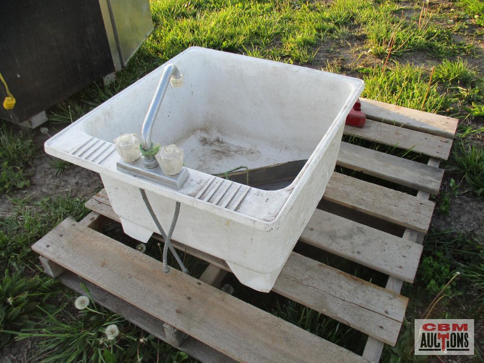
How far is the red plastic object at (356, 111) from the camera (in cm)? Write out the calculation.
Edge pixels: (358, 98), (358, 128)
Real size ≈ 13.1 cm
Apparent size = 128 − 98 = 30 px
Focal length ≈ 390 px
Distance = focal length × real size / apparent size = 390 × 13.1 / 30 = 170.3 cm
